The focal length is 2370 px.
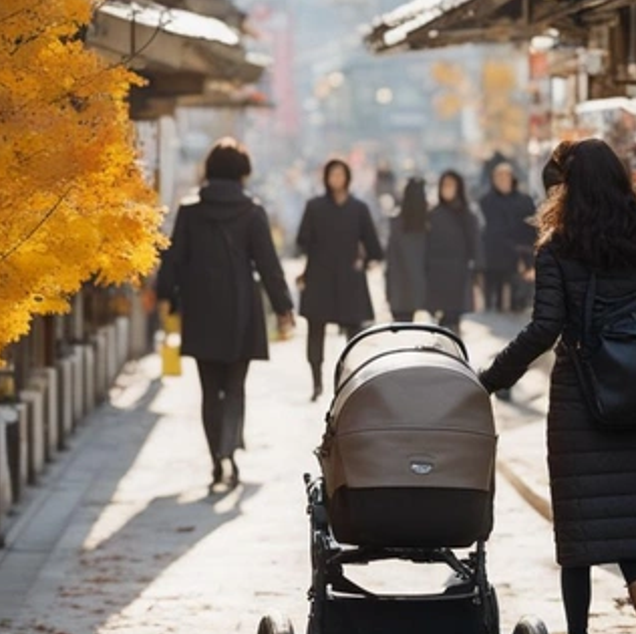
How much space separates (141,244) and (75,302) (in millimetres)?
11398

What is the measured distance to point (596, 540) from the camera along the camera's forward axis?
9.25m

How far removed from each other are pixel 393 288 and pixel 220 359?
937 centimetres

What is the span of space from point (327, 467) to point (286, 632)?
596 millimetres

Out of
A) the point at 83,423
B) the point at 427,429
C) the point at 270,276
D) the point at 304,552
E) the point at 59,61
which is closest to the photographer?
the point at 427,429

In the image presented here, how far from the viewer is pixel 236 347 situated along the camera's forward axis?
53.4 ft

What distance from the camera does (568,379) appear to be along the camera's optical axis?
367 inches

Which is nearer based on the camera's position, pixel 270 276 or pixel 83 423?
pixel 270 276

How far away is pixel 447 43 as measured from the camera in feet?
61.4

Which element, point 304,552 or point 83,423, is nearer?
point 304,552

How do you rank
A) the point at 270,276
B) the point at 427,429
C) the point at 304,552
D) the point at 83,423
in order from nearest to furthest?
the point at 427,429 → the point at 304,552 → the point at 270,276 → the point at 83,423

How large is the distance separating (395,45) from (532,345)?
8.75 meters

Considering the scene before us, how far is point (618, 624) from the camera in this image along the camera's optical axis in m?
11.4

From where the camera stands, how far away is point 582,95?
838 inches

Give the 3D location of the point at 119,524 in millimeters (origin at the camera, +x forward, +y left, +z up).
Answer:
(15060, 1258, -1316)

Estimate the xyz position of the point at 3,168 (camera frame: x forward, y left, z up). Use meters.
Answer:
(8.67, 1.15, 0.55)

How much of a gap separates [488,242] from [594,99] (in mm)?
14121

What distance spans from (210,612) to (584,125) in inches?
412

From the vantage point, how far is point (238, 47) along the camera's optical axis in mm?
22631

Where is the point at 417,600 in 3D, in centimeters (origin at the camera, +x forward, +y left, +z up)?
(826, -35, -99)

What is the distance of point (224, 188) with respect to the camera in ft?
54.2

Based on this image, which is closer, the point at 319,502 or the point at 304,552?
the point at 319,502

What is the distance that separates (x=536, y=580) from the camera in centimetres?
1279
